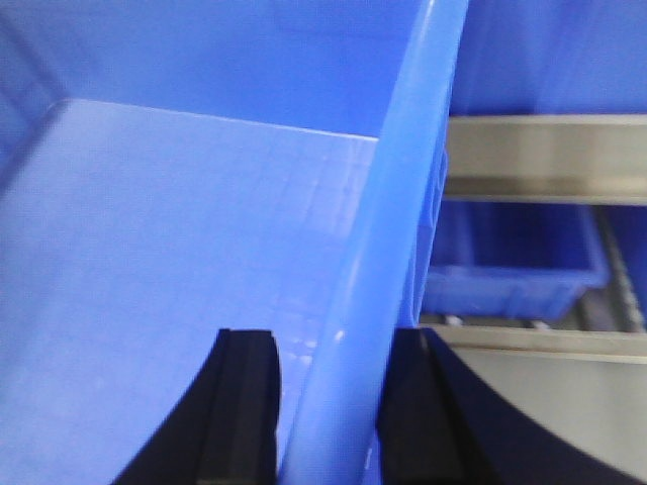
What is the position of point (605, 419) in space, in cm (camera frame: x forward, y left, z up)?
(96.0, -54.0, -37.1)

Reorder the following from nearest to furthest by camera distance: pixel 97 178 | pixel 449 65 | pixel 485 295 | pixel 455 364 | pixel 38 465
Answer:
pixel 455 364, pixel 449 65, pixel 38 465, pixel 97 178, pixel 485 295

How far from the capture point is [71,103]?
1.299 ft

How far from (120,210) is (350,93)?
17.1cm

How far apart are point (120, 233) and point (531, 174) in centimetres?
34.0

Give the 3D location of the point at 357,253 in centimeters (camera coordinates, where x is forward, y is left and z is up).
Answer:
(13.5, -0.9, -0.7)

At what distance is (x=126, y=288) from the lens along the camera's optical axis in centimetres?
30.5

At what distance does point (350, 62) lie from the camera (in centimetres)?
28.8

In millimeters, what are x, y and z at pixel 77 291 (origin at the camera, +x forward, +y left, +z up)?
(312, 152, -41)

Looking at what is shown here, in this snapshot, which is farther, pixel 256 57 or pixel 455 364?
pixel 256 57

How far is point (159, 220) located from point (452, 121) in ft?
0.785

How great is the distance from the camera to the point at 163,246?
0.318 meters

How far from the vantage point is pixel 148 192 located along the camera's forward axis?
0.341 m

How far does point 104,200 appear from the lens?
13.51 inches

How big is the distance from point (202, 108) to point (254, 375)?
29.9cm

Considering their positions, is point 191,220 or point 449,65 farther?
point 191,220

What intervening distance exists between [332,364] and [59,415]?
0.229 metres

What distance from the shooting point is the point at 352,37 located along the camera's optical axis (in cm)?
27.4

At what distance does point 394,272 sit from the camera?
0.126 m

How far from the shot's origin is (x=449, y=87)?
0.187m

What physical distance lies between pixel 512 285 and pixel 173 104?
638 mm

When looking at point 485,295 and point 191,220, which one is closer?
point 191,220

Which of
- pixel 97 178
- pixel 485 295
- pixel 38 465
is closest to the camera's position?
pixel 38 465
